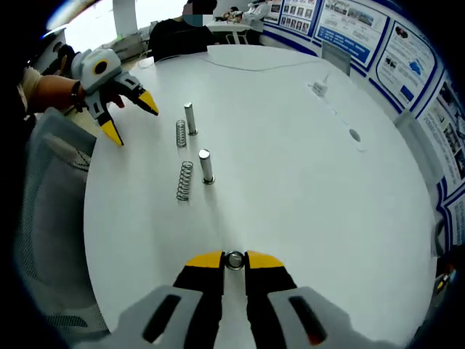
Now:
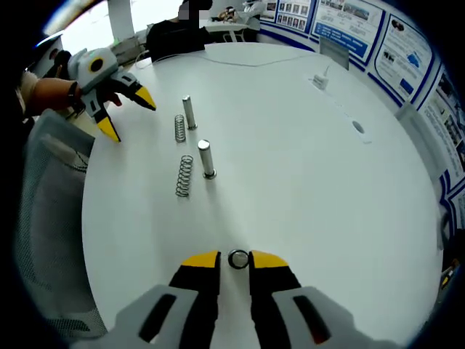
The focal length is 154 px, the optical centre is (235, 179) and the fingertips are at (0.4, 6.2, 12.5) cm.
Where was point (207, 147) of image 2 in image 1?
[207, 157]
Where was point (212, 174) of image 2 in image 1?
[211, 180]
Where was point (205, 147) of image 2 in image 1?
[205, 156]
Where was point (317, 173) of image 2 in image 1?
[312, 180]
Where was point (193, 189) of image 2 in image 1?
[193, 193]
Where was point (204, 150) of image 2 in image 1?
[204, 159]
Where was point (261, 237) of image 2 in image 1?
[257, 239]
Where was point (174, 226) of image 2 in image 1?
[175, 228]
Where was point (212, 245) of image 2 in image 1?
[210, 247]
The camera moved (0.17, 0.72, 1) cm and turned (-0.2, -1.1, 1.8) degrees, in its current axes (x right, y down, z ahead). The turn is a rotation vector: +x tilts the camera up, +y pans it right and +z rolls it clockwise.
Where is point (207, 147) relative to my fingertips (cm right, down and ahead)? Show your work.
Match in image 1: (207, 157)
Lens distortion: small
Without the rotation = (207, 157) rotated by (0.2, 1.1, -1.8) degrees = (209, 157)
Shift in y = 157 - 147 = 10 px
Pixels from centre = 157 - 179 = -22 px
Depth = (focal length × move down - pixels from centre × move ahead) / shift = (154 × 0.72 - (-22) × 1) / 10 = (110.88 - (-22)) / 10 = 132.88 / 10 = 13.3 cm
Right of the camera = (x - centre x) × depth / focal length = (207 - 235) × 13.3 / 154 = -2.4 cm
Down from the camera = (y - centre y) × depth / focal length = (147 - 179) × 13.3 / 154 = -2.8 cm
From the fingertips = (right, down, depth) - fingertips = (-2.4, -2.8, 13.3) - (0.4, 6.2, 12.5) = (-2.8, -9.0, 0.8) cm
Would closing now pinch that exact spot? no
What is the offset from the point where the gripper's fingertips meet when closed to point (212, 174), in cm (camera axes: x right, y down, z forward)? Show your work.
Match in image 1: (211, 180)
Lens distortion: small
Without the rotation = (211, 180) rotated by (0.2, 1.1, -1.8) degrees = (214, 180)
Shift in y = 180 - 174 = 6 px, too small to triangulate
Depth ≈ 18.5 cm
Right of the camera = (x - centre x) × depth / focal length = (212 - 235) × 18.5 / 154 = -2.8 cm
Down from the camera = (y - centre y) × depth / focal length = (174 - 179) × 18.5 / 154 = -0.6 cm
From the fingertips = (right, down, depth) - fingertips = (-2.8, -0.6, 18.5) - (0.4, 6.2, 12.5) = (-3.2, -6.8, 6.0) cm
Would closing now pinch that exact spot? no
